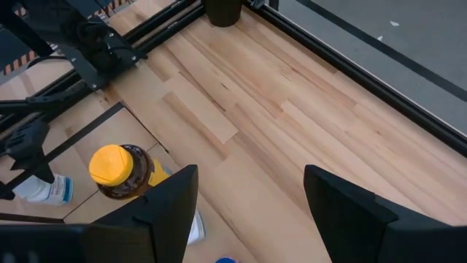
Q1. Is the amber jar at pixel (125,172) less than 500 millimetres from where the fingers end?
A1. yes

